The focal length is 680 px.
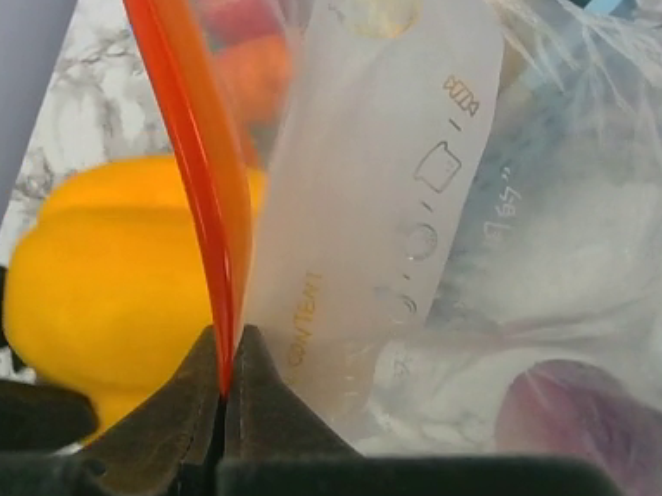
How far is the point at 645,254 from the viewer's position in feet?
1.087

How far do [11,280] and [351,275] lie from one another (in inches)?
3.12

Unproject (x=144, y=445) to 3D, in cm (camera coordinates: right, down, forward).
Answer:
(-2.3, 2.4, 8.0)

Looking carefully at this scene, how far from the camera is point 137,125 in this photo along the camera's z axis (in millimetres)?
595

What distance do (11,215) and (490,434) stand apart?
21.56 inches

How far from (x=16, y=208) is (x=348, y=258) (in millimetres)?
629

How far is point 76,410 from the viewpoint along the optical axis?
0.155m

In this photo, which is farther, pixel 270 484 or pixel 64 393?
pixel 64 393

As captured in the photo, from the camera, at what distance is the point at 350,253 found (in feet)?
0.516

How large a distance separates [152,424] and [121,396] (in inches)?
2.83

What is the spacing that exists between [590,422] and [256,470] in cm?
32.5

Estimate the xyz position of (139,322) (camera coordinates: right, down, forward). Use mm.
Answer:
(-42, 16, 146)

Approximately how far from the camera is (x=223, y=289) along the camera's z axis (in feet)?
0.360

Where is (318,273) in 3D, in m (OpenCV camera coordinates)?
(-0.003, 0.006, 0.154)

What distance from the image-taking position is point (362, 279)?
0.526 ft

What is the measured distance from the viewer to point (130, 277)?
146 millimetres

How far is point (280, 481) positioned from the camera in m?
0.033

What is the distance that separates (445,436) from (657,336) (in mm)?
119

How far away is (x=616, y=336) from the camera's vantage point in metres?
0.337

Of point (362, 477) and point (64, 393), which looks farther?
point (64, 393)

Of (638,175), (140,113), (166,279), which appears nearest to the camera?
(166,279)

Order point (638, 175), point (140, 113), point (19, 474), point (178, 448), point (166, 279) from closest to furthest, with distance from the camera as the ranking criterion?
point (19, 474), point (178, 448), point (166, 279), point (638, 175), point (140, 113)
